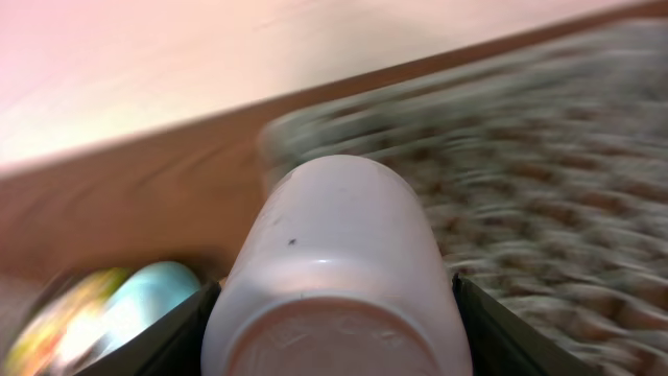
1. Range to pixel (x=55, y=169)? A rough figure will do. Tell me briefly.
Approximately 589 mm.
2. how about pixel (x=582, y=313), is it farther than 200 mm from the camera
yes
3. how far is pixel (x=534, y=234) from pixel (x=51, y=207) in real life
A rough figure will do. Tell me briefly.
Roughly 729 mm.
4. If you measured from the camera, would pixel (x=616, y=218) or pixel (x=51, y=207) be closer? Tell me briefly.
Pixel (x=616, y=218) is closest.
